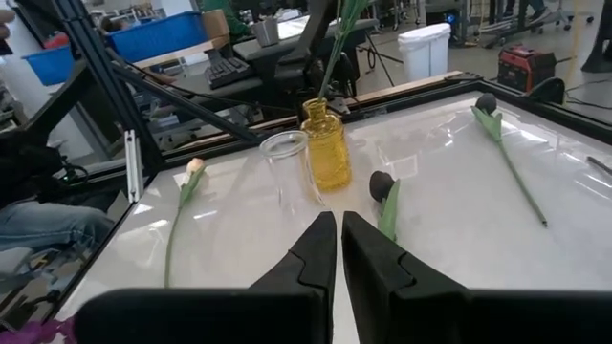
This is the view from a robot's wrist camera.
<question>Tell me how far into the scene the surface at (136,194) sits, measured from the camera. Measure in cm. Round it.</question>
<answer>59</answer>
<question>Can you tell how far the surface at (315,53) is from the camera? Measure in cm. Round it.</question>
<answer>66</answer>
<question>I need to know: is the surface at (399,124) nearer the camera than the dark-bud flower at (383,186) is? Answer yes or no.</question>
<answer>No</answer>
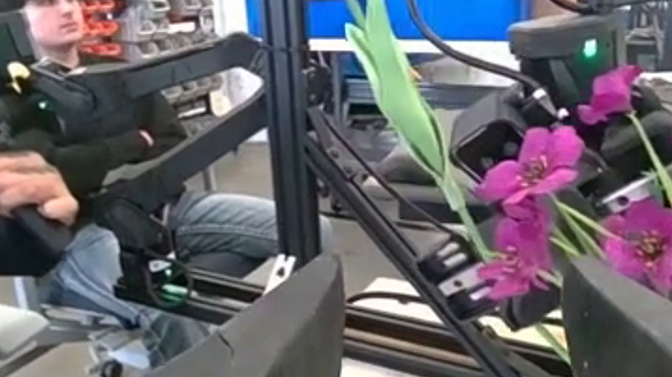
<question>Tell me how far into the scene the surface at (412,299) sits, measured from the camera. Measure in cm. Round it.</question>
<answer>71</answer>
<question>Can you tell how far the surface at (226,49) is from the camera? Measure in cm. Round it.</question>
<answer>60</answer>
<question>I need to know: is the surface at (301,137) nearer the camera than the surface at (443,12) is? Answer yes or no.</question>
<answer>Yes</answer>
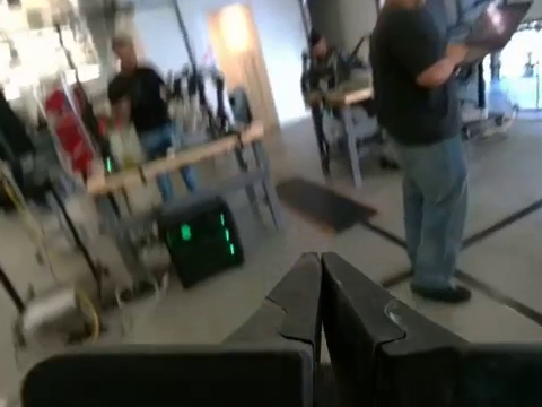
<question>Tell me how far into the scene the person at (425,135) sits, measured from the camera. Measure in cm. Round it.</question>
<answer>140</answer>
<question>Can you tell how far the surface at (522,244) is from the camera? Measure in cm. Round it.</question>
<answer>211</answer>
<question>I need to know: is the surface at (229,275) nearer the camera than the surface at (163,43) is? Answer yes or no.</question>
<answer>Yes</answer>
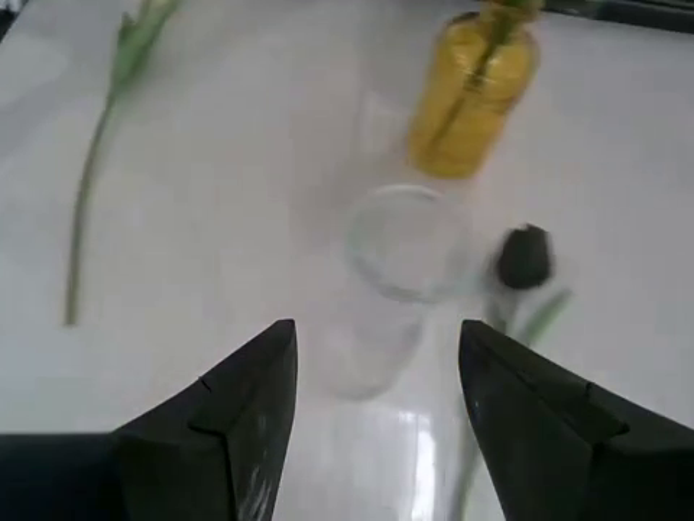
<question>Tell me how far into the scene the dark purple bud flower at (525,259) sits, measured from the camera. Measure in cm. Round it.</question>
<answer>30</answer>
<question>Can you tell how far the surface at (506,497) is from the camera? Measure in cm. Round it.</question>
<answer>8</answer>
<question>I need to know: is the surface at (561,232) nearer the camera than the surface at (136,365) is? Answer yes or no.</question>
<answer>No</answer>
